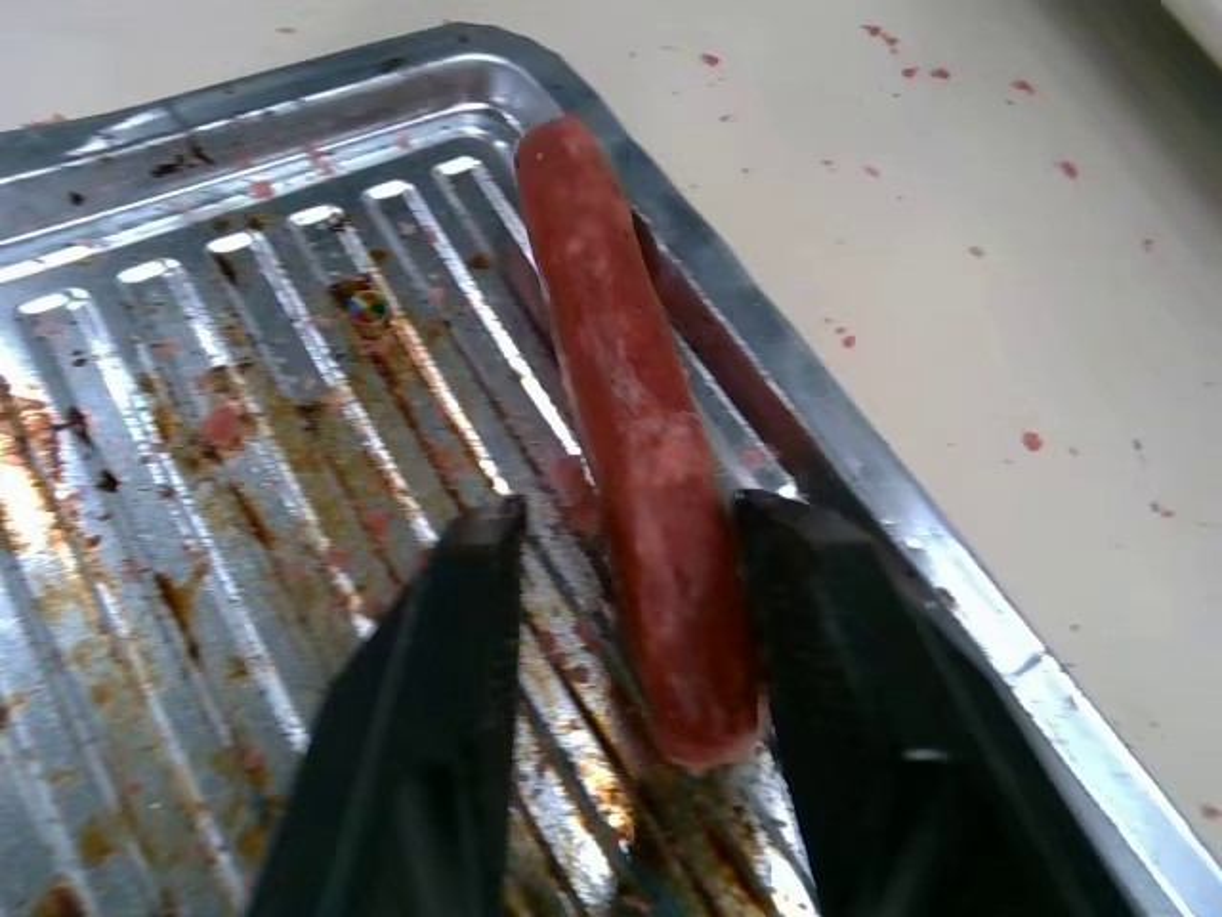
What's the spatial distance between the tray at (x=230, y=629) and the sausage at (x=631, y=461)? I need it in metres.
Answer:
0.055m.
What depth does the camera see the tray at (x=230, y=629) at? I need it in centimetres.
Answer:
9.4cm.
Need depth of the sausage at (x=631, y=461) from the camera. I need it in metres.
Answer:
0.096m.
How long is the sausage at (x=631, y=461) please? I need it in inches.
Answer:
3.8in.
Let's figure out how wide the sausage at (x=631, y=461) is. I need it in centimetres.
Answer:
1.6cm.
